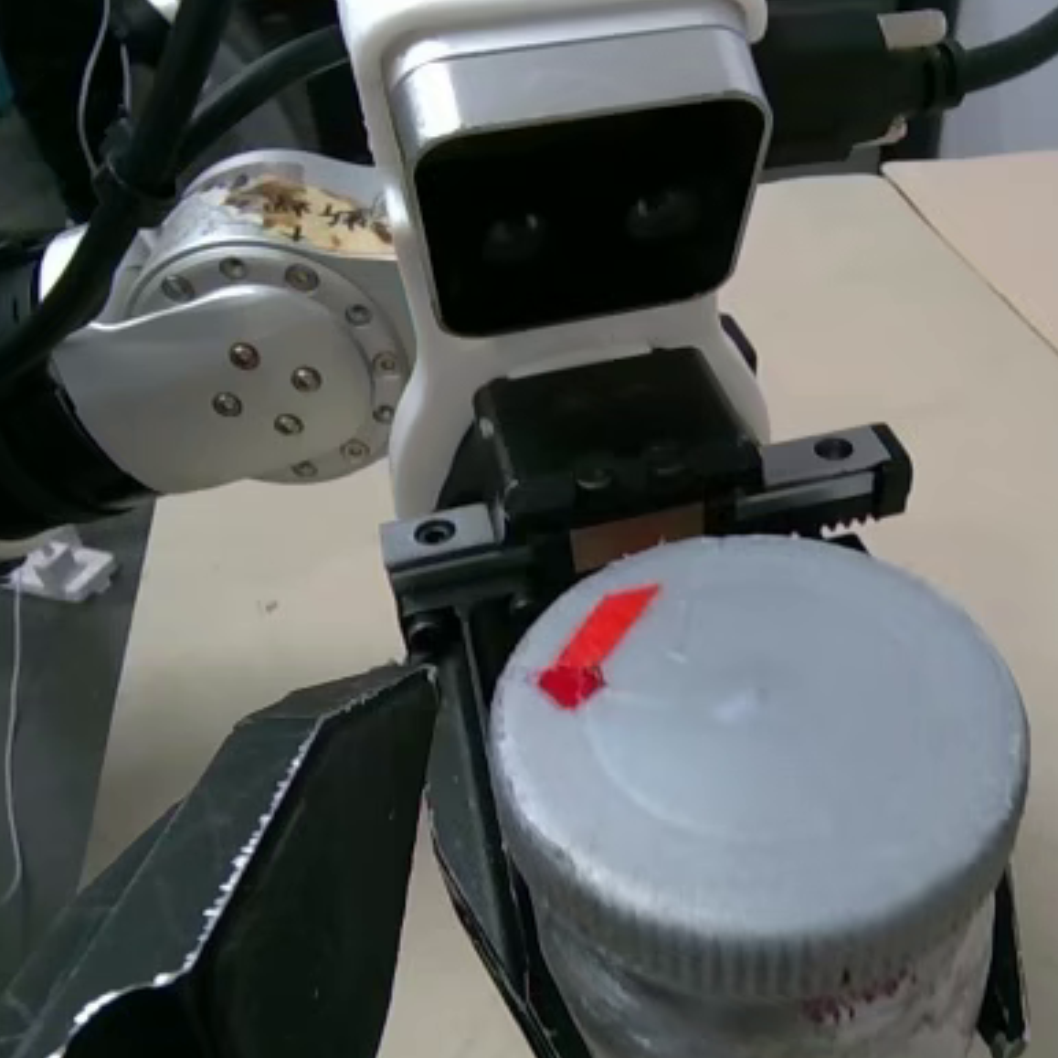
Input: distance camera the grey ribbed lid near (777, 804)
(A) 26 millimetres
(B) 89 millimetres
(C) 166 millimetres
(D) 48 millimetres
Output: B
Input: Estimate the grey ribbed lid near (777, 804)'s real width, not how big it looks in the image.
(A) 22 millimetres
(B) 46 millimetres
(C) 32 millimetres
Output: B
